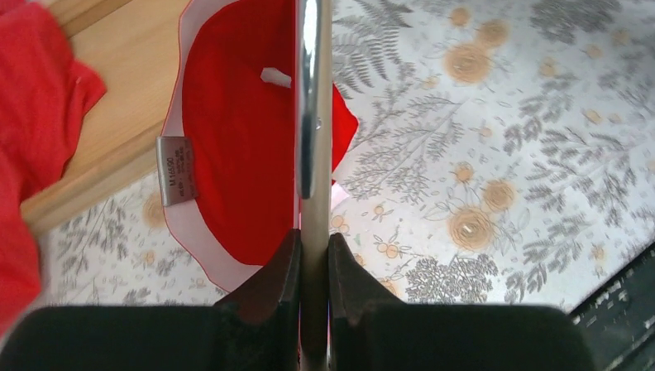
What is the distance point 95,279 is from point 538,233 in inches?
18.10

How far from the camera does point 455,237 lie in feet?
1.121

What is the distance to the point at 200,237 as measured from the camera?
6.69 inches

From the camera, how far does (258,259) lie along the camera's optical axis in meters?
0.181

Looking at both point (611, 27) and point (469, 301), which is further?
point (611, 27)

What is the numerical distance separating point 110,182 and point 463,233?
37.0 centimetres

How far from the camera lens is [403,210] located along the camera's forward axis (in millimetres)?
353

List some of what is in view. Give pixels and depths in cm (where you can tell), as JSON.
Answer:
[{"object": "hanger", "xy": [308, 88]}, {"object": "red briefs", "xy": [236, 154], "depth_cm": 18.9}]

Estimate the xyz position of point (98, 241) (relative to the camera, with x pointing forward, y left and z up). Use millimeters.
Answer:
(392, 258, -63)

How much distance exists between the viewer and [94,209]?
401 millimetres

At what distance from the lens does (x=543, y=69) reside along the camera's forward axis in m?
0.362

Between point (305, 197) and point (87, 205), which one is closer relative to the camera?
point (305, 197)

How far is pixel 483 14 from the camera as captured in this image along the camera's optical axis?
38.3 centimetres

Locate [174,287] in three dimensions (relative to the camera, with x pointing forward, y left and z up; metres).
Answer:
(0.370, 0.162, -0.108)

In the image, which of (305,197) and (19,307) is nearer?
(305,197)

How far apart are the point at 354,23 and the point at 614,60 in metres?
0.264

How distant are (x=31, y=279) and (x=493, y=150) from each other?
49.5 centimetres

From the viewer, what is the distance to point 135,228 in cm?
38.9
